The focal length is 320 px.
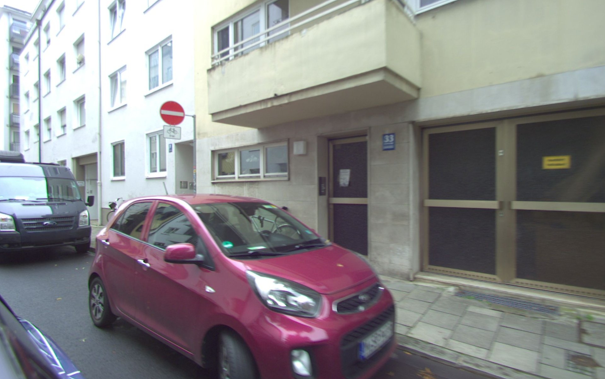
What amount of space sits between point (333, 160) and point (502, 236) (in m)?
2.88

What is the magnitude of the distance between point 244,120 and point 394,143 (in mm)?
2788

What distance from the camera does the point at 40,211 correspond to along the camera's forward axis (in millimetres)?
7011

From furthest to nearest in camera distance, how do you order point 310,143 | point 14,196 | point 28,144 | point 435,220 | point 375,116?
point 28,144 > point 14,196 > point 310,143 > point 375,116 > point 435,220

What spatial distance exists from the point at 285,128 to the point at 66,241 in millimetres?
5716

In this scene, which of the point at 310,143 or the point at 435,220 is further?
the point at 310,143

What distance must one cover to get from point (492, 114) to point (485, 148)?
1.46ft

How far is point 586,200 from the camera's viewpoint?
3661mm

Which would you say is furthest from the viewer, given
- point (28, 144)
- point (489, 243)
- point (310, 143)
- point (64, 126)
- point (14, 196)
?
point (28, 144)

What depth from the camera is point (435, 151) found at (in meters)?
4.72

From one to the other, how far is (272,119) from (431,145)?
2.83m

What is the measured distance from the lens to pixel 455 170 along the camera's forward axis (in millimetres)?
4479

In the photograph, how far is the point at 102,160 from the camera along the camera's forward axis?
13.4 metres

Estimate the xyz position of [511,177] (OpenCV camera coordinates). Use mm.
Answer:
(2713, -147, 4136)

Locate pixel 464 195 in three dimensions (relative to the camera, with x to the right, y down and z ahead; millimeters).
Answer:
(2276, 85, 4472)

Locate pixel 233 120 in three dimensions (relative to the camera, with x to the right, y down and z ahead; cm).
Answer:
(-128, -125, 585)

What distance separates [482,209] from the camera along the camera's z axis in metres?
4.33

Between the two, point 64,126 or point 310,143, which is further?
point 64,126

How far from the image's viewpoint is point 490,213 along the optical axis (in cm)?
428

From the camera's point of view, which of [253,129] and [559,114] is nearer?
[559,114]

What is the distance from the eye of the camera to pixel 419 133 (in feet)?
15.8

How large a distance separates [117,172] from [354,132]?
35.7 ft

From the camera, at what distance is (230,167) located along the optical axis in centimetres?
898
